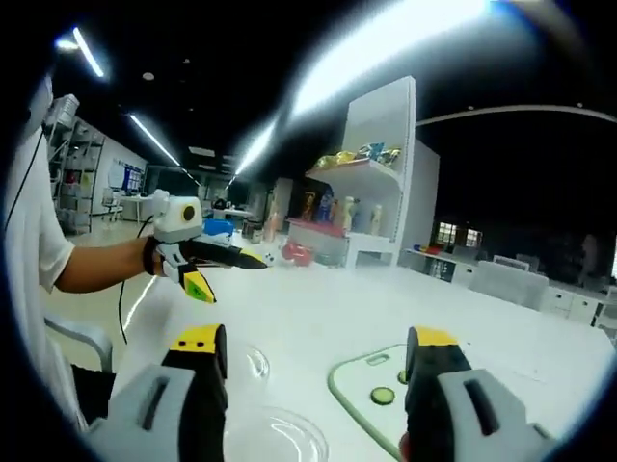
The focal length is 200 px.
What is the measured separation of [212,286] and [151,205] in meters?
0.29

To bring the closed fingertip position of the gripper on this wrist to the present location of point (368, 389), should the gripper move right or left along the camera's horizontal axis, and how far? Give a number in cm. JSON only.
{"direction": "right", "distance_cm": 5.3}

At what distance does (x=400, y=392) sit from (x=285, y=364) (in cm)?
16.6

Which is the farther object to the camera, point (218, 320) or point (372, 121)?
point (372, 121)

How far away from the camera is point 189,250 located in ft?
0.90

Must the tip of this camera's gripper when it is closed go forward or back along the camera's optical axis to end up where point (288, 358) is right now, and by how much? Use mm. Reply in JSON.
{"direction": "forward", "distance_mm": 131}

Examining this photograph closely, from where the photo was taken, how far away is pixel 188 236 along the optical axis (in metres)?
0.26

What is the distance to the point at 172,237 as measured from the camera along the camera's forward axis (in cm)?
23.2

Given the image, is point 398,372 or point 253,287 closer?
point 398,372

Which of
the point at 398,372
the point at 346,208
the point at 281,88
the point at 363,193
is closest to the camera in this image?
the point at 398,372

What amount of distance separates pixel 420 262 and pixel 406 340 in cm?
267.5

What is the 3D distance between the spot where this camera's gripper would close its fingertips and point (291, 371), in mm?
179

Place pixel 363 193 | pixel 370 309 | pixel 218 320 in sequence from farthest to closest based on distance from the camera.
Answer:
pixel 363 193 → pixel 370 309 → pixel 218 320

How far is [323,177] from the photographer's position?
4.760 ft

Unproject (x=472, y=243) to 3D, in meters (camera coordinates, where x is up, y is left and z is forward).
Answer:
(-0.204, -2.731, 2.868)

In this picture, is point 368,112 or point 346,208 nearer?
point 346,208

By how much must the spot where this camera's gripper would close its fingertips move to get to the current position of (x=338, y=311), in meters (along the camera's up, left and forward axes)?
(-0.136, -0.036, 0.333)

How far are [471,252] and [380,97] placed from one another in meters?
3.02

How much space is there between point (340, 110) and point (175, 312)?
11.640 feet

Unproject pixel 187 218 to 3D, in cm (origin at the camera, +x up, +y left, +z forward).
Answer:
(1.8, 19.2, 25.2)

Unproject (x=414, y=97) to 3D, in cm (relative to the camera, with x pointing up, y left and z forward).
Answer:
(91.5, -64.5, 105.5)

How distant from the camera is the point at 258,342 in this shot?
284mm

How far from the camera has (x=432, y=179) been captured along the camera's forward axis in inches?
124.08

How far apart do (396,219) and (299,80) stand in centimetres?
256.3

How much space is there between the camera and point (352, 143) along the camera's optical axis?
60.26 inches

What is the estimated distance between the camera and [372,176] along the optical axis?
3.581ft

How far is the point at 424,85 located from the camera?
1.88 m
